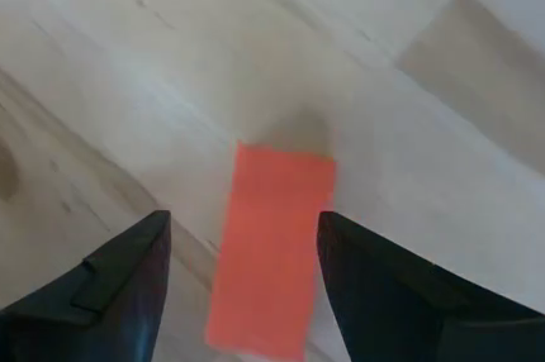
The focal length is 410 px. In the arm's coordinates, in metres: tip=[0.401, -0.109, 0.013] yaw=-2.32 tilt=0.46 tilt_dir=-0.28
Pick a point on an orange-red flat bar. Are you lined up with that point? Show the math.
Orange-red flat bar: at (270, 249)
Spot straight below the gripper: (257, 228)
Error right in the image ≈ 0.004 m
Error up in the image ≈ -0.006 m
Image right, in the arm's axes = (cos(yaw), sin(yaw)) = (cos(-2.32), sin(-2.32)) = (-0.681, -0.732)
Image up, in the arm's axes = (-sin(yaw), cos(yaw)) = (0.732, -0.681)
Move = error right × image right + error up × image up = 0.004 × (-0.681, -0.732) + (-0.006) × (0.732, -0.681) = (-0.007, 0.001) m
New position = tip + move = (0.401, -0.109) + (-0.007, 0.001) = (0.394, -0.108) m
Distance to move = √((-0.007)² + 0.001²) = 0.007 m
Lined up (within 0.02 m)? 0.007 < 0.02, so yes
